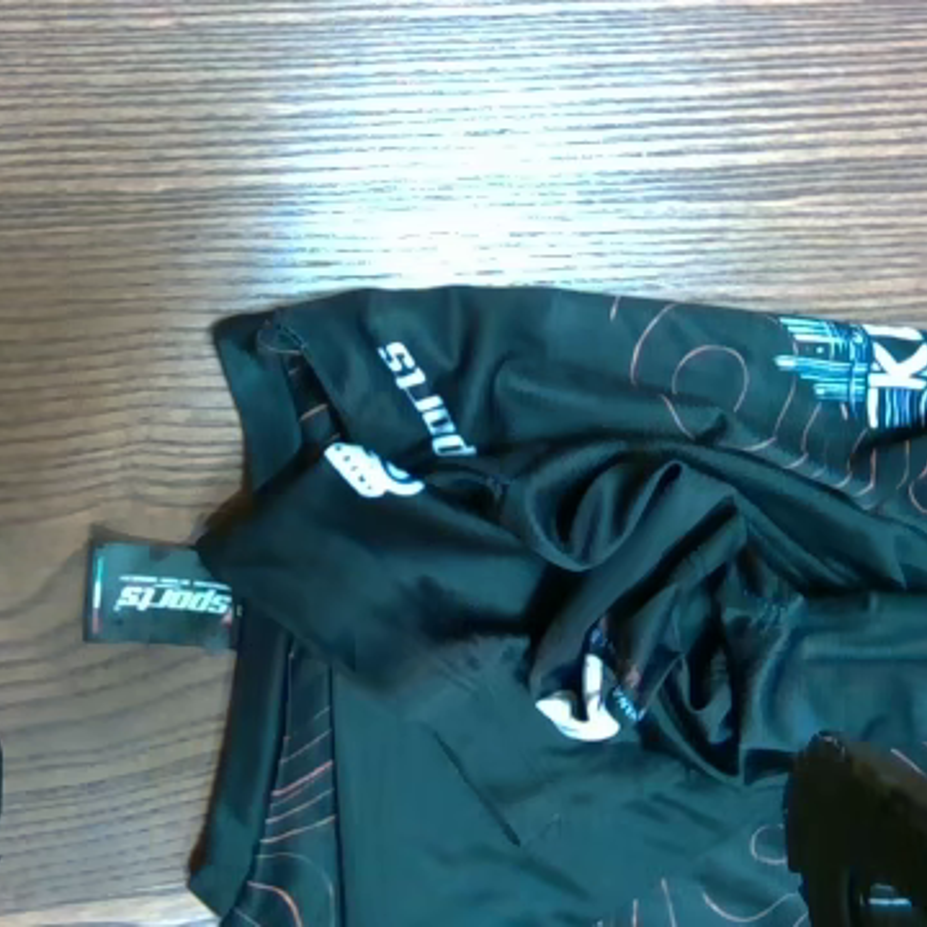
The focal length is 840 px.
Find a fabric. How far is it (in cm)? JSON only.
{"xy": [645, 536], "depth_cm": 24.9}
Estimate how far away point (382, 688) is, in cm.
24.4
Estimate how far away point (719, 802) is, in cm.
27.7
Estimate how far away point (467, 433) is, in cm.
24.3
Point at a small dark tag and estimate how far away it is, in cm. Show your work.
Pixel: (158, 603)
Opposite edges: (89, 591), (231, 598)
Size in pixels = √((231 − 89)² + (598 − 591)²) = 142 px
Real size ≈ 4.1 cm
Depth = focal length × real size ÷ size in pixels = 840 × 4.1 ÷ 142 = 24.3 cm
